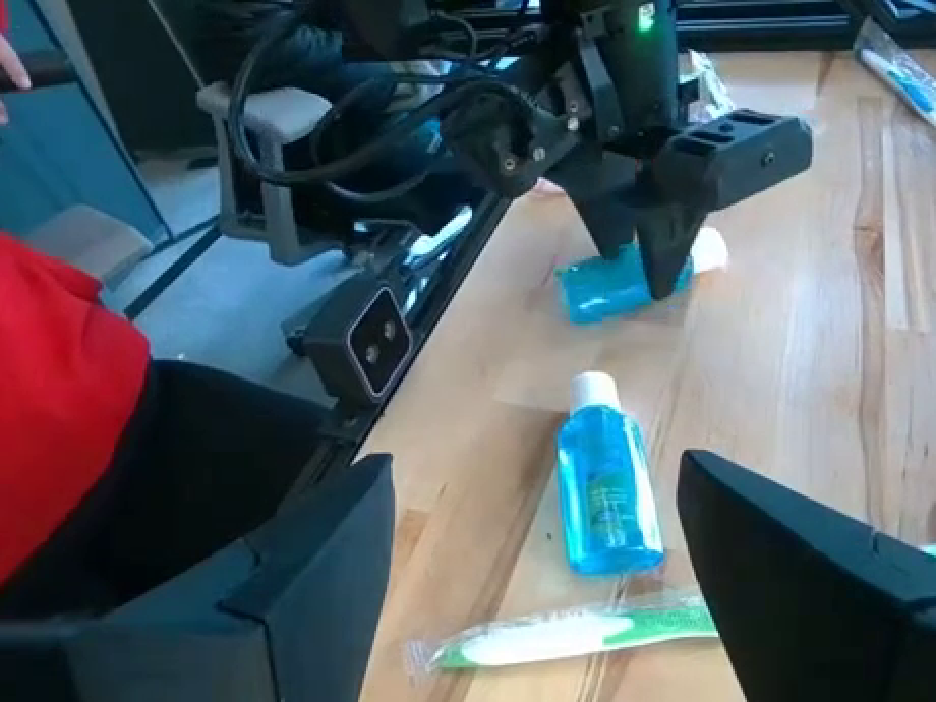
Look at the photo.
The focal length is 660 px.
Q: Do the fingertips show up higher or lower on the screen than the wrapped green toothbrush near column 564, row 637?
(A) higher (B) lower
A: (A) higher
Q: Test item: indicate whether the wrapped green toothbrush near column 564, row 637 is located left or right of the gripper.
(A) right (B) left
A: (A) right
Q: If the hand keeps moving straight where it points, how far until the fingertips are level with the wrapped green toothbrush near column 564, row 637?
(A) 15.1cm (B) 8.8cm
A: (B) 8.8cm
